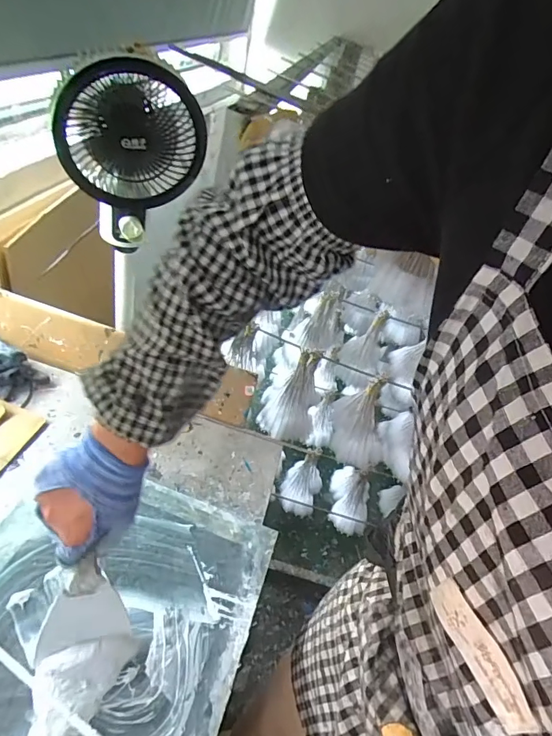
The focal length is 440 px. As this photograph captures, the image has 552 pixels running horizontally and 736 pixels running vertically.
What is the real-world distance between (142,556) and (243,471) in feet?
0.645

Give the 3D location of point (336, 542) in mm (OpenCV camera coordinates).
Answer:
(193, 554, 1396)

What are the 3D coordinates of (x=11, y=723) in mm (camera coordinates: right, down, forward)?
(-250, 335, 415)

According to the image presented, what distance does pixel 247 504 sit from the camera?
65.8 centimetres

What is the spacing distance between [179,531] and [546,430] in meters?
0.523

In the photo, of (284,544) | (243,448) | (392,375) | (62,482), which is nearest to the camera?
(62,482)

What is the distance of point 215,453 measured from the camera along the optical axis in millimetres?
707

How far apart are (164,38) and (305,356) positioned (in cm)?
102.4

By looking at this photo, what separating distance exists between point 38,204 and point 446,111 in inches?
33.68

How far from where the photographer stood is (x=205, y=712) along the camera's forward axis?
1.511 ft

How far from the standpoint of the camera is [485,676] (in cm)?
21.3

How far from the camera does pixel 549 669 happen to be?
162 mm

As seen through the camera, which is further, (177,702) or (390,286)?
(390,286)

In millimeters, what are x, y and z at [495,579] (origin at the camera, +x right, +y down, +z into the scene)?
(97, 93, 195)

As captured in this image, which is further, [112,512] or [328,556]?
[328,556]

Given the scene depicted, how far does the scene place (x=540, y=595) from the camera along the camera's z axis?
16.5cm

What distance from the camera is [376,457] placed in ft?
3.163

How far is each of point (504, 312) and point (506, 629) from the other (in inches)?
5.52

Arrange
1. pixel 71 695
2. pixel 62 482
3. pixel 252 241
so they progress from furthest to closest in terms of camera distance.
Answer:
pixel 71 695, pixel 62 482, pixel 252 241

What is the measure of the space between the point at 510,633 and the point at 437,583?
0.141ft

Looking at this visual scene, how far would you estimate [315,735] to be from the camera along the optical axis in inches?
20.05

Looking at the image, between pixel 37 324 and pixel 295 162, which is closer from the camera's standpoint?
pixel 295 162

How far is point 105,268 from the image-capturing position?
860 millimetres
